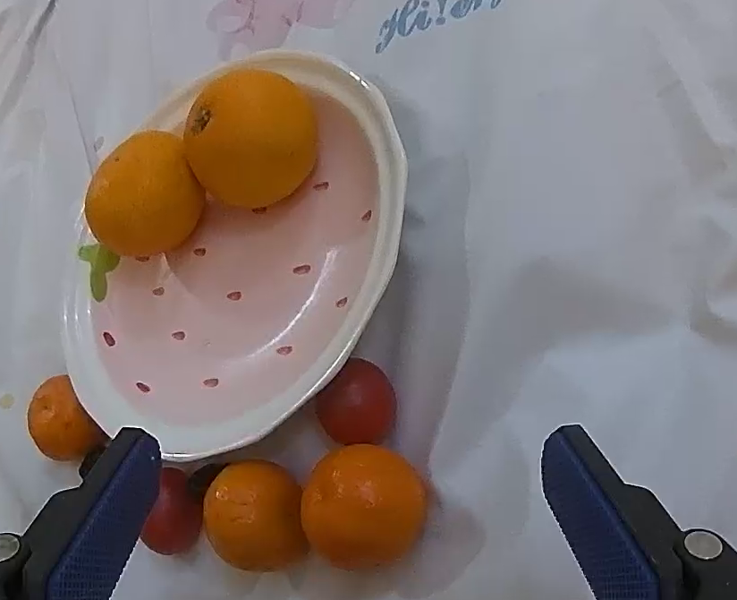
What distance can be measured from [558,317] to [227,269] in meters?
0.154

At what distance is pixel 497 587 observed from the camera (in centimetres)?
15.5

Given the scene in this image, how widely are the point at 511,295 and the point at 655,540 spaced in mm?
117

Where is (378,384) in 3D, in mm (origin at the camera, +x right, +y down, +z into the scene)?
(4, 30, 194)

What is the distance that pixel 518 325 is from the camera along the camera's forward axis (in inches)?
7.18

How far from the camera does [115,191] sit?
9.24 inches

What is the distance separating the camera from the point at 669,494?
142 millimetres

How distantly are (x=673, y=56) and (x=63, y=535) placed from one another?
240 millimetres

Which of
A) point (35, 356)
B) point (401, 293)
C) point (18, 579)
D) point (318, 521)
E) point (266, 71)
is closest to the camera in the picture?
point (18, 579)

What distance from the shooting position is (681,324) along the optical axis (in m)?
0.161

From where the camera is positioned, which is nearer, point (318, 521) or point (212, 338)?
point (318, 521)

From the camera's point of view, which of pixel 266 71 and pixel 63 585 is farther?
pixel 266 71

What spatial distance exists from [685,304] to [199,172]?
7.92 inches

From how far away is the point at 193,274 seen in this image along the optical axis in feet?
0.873

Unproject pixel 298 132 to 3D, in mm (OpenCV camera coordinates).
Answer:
(-29, -70, 222)

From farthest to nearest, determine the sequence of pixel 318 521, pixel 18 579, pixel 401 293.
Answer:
1. pixel 401 293
2. pixel 318 521
3. pixel 18 579

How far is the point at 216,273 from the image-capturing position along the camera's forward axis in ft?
0.851

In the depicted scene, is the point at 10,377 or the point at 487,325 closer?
the point at 487,325

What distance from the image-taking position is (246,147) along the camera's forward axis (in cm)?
21.5

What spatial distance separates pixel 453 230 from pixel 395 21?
114 millimetres

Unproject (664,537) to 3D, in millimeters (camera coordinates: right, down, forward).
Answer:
(48, 39, 74)

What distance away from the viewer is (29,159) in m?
0.325

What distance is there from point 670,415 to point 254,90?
200 mm
